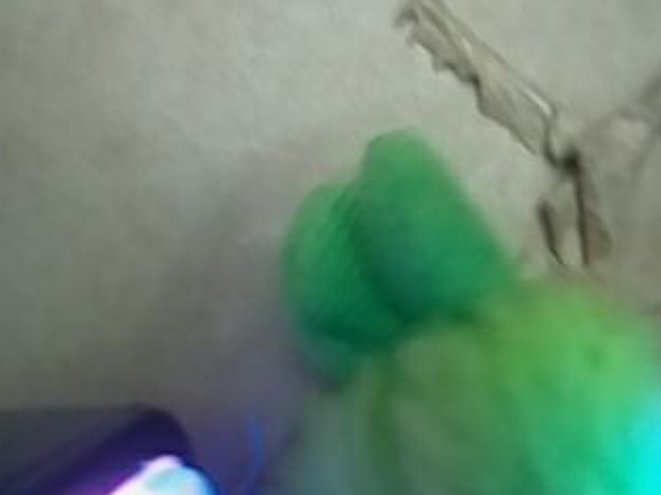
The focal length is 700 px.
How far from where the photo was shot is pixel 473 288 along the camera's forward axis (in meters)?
0.079

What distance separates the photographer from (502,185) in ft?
0.259

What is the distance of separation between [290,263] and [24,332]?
1.23 inches

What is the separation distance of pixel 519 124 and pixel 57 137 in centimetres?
5.2

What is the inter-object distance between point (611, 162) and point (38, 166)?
65 mm

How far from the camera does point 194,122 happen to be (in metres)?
0.079

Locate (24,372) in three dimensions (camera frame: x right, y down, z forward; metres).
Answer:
(-0.035, 0.014, 0.083)

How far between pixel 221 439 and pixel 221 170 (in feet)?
0.103

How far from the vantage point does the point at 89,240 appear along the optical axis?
0.081m

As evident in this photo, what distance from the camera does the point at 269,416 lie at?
0.083m

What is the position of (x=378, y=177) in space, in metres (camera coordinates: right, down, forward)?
(0.005, -0.008, 0.078)

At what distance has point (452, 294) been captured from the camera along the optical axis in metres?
0.079

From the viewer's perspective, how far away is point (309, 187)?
0.261ft

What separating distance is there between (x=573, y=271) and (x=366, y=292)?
2.5 centimetres

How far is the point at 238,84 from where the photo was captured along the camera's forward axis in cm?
7.8

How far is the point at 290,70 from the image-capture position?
3.07 inches

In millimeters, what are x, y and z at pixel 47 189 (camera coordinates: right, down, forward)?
(-32, -6, 80)

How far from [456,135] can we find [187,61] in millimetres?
31
